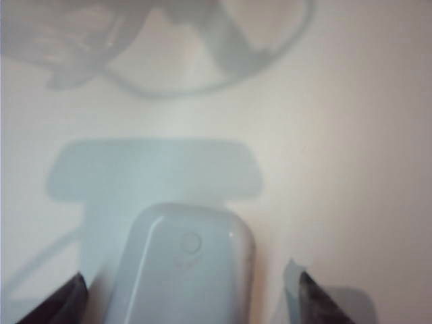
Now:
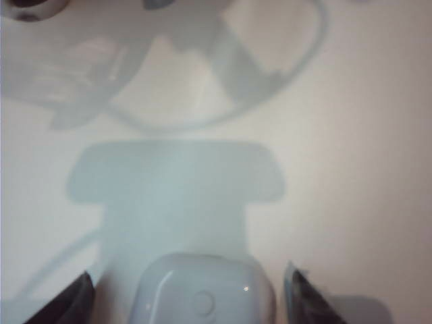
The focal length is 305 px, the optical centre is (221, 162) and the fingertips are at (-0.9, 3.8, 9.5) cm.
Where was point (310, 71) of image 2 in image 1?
[296, 53]
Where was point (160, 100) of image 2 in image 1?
[154, 69]
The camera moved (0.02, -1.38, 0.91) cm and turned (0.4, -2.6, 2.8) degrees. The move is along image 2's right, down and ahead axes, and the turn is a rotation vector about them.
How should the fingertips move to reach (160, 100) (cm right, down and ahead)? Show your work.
Match in image 1: (154, 69)
Lens distortion: small
Corrected for the turn = (154, 69) rotated by (-0.4, 2.6, -2.8) degrees = (164, 75)
Disparity in y = 75 - 100 = -25 px
Pixels from centre = 75 - 162 = -87 px
Depth = (focal length * move down - pixels from centre * move ahead) / disparity = (305 * (-1.38) - (-87) * 0.91) / (-25) = (-420.9 - (-79.17)) / (-25) = -341.73 / (-25) = 13.7 cm
Right of the camera = (x - centre x) * depth / focal length = (160 - 221) * 13.7 / 305 = -2.7 cm
Down from the camera = (y - centre y) * depth / focal length = (100 - 162) * 13.7 / 305 = -2.8 cm
Offset = (right, down, depth) - fingertips = (-2.7, -2.8, 13.7) - (-0.9, 3.8, 9.5) = (-1.8, -6.6, 4.2) cm
Is that point where the fingertips would close? no
